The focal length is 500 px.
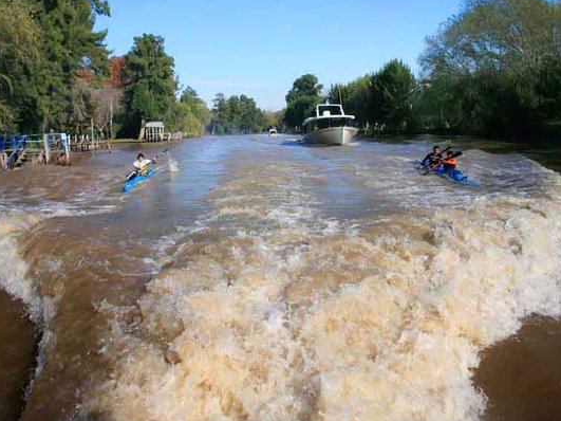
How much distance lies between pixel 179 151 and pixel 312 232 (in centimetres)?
3243

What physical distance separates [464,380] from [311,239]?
11.9 ft

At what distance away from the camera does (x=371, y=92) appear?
66.5 metres

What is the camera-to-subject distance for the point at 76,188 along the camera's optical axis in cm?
1640

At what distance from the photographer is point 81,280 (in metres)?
6.19

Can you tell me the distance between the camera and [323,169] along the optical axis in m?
20.3

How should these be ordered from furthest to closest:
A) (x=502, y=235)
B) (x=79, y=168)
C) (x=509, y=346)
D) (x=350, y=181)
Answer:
1. (x=79, y=168)
2. (x=350, y=181)
3. (x=502, y=235)
4. (x=509, y=346)

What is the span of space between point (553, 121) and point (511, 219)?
3010cm

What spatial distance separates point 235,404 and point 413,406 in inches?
58.0

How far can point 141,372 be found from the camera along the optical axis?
4113 millimetres

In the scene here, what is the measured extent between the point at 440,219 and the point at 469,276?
2.59 metres

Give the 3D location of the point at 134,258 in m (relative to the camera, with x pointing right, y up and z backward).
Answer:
(-2.06, -0.68, -7.10)

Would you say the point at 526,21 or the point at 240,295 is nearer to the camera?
the point at 240,295

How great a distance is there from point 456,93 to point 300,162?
26862 mm

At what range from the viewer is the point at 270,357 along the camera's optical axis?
4.43 meters

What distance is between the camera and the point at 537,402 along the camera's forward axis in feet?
13.8

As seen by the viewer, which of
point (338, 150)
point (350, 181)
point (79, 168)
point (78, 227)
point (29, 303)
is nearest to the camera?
point (29, 303)

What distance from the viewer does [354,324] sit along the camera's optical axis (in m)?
4.99

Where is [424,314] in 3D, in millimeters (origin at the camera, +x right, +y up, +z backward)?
(1508, -1092, -5230)

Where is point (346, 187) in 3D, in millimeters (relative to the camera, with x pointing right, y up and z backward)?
(1905, 658, -14535)

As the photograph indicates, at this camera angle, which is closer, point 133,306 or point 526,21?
point 133,306

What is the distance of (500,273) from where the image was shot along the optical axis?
6501mm
